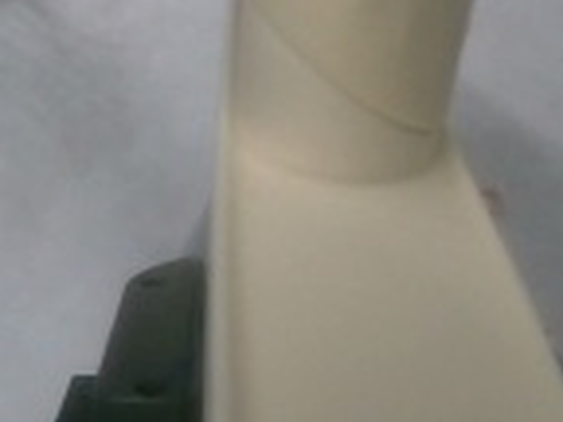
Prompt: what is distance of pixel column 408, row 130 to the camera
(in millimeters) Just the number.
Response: 115

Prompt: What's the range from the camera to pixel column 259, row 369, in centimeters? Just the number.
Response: 8

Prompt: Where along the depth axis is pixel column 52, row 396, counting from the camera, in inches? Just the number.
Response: 7

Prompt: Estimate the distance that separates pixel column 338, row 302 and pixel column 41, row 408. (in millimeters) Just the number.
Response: 116

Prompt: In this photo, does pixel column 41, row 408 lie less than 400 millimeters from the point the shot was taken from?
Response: Yes.

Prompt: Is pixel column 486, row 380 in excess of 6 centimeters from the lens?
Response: Yes.

